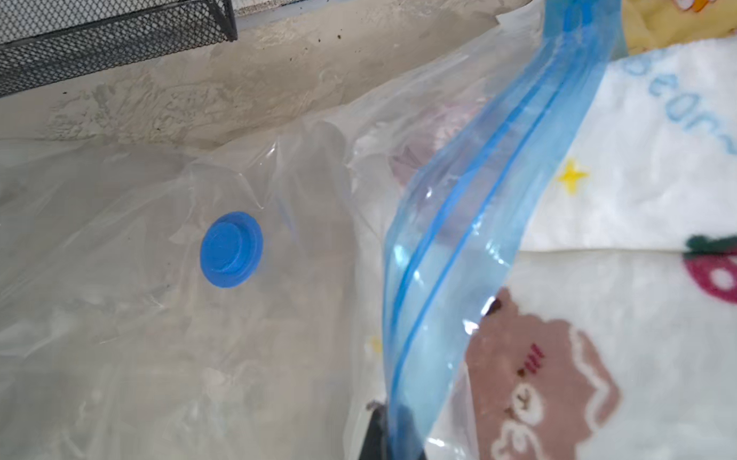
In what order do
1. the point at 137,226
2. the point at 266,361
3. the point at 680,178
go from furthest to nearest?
the point at 137,226 → the point at 266,361 → the point at 680,178

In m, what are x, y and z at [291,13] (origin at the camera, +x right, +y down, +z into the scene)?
(-0.082, -0.220, 0.391)

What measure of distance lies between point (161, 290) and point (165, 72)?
8.41 inches

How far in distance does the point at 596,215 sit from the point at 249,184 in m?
0.290

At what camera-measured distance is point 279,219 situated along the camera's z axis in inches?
13.12

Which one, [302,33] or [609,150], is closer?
[609,150]

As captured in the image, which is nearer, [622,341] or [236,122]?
[622,341]

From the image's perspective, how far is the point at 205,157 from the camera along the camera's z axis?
359 millimetres

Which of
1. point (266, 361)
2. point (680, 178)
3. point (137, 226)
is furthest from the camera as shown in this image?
point (137, 226)

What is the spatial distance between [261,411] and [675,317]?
0.921 feet

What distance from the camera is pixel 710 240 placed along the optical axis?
0.129m

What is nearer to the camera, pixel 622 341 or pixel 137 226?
pixel 622 341

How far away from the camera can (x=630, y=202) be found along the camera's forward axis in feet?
0.456

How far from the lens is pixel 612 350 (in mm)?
148

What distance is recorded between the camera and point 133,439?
0.302m

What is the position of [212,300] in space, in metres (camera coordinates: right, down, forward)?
(-0.132, 0.056, 0.322)

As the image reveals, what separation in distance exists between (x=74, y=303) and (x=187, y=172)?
14.0 centimetres

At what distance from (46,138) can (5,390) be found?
0.724ft

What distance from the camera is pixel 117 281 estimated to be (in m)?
0.338

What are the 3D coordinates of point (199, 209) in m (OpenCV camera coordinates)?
(-0.154, -0.019, 0.346)

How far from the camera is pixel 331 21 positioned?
38.1cm

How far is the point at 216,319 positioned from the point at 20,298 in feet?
0.596

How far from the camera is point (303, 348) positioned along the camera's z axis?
302 millimetres
